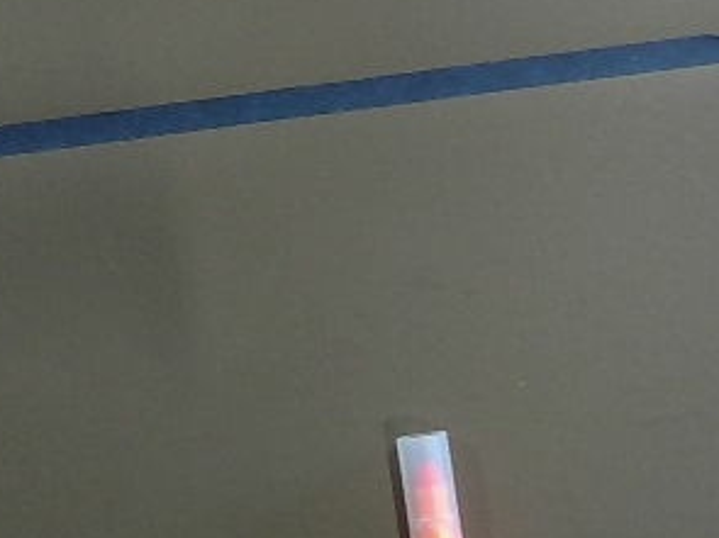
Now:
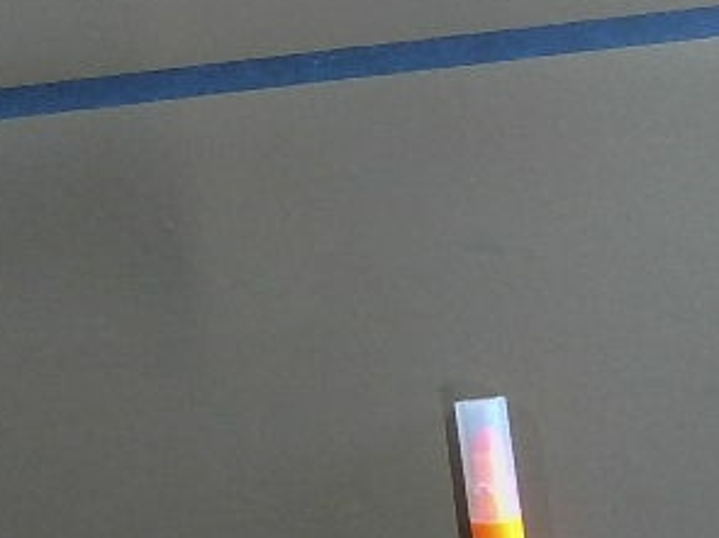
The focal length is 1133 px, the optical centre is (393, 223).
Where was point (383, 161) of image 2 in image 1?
[324, 200]
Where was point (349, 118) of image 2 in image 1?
[290, 157]
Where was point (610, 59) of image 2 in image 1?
[546, 95]
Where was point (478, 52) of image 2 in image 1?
[417, 90]
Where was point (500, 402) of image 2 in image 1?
[441, 437]
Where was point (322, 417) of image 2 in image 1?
[267, 455]
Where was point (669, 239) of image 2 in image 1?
[606, 272]
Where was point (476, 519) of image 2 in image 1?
out of view
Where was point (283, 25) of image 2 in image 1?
[224, 67]
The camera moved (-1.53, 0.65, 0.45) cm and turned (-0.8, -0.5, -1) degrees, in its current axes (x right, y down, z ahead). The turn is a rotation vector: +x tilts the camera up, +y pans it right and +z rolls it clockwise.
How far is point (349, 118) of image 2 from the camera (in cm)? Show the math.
Match in image 1: (290, 157)
Lens distortion: small
With the camera's turn undone = (290, 157) rotated by (0.8, 0.5, 1) degrees = (301, 139)
Shift in x = 301 - 349 = -48 px
Pixels from centre = 301 - 393 = -92 px
Depth = (focal length · move right - pixels from centre · move ahead) / shift = (1133 · (-1.53) - (-92) · 0.45) / (-48) = (-1733.49 - (-41.4)) / (-48) = -1692.09 / (-48) = 35.3 cm
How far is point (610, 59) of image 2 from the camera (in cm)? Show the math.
Match in image 1: (546, 95)
Lens distortion: small
With the camera's turn undone = (546, 95) rotated by (0.8, 0.5, 1) degrees = (559, 82)
Shift in x = 559 - 610 = -51 px
Pixels from centre = 559 - 393 = 166 px
Depth = (focal length · move right - pixels from centre · move ahead) / shift = (1133 · (-1.53) - 166 · 0.45) / (-51) = (-1733.49 - 74.7) / (-51) = -1808.19 / (-51) = 35.5 cm
